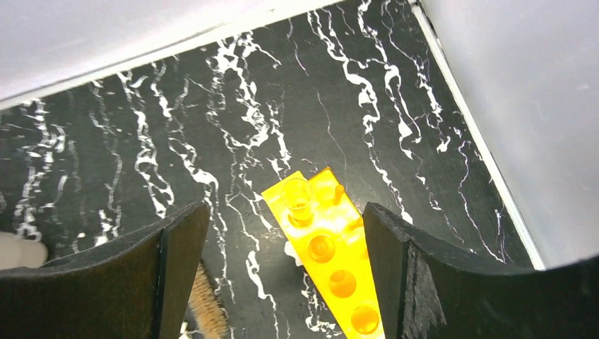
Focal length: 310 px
Between the spot at pixel (225, 187) and the glossy yellow plastic test-tube rack at (328, 261), the one more in the foreground is the glossy yellow plastic test-tube rack at (328, 261).
The straight-line distance between the glossy yellow plastic test-tube rack at (328, 261) and the spot at pixel (267, 276) is 0.114 m.
Measured from the camera, the farther of the spot at pixel (108, 100) and the spot at pixel (564, 71) is the spot at pixel (108, 100).
For the spot at pixel (188, 63) versus the spot at pixel (267, 276), the deeper object is the spot at pixel (188, 63).
